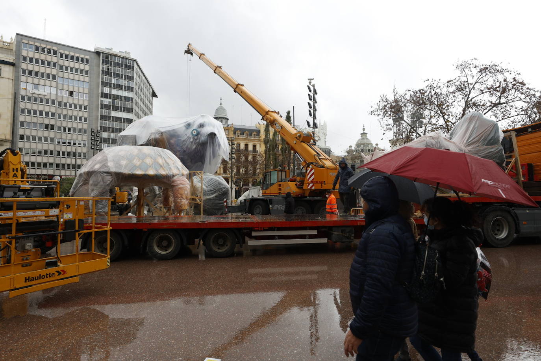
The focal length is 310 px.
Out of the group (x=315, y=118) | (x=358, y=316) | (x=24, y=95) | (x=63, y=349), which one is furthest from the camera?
(x=24, y=95)

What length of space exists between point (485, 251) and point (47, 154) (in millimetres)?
79076

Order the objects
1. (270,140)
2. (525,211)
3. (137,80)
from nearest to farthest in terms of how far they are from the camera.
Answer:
(525,211), (270,140), (137,80)

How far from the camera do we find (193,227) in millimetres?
7574

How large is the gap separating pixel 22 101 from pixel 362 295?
81966 mm

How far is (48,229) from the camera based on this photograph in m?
4.86

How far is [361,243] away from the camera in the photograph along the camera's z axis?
2229 mm

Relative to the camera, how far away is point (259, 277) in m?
6.30

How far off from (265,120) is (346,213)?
9.47 meters

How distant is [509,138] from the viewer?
395 inches

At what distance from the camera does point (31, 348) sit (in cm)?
343

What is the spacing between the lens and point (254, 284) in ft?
19.1

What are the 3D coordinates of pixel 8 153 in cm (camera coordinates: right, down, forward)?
(-648, -67, 772)

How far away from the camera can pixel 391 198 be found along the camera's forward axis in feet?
7.27

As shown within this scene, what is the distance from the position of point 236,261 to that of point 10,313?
429 centimetres

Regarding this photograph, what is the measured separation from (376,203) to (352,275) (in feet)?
1.81

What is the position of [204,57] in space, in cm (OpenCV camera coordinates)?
(-551, -1031, 2623)

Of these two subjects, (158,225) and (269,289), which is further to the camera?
(158,225)

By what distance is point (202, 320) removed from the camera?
4.15m

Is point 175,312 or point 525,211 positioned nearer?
point 175,312

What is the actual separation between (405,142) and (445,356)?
905 inches

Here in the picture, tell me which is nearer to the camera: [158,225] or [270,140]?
[158,225]

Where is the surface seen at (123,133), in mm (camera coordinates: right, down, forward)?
(-9114, -2884, 19297)
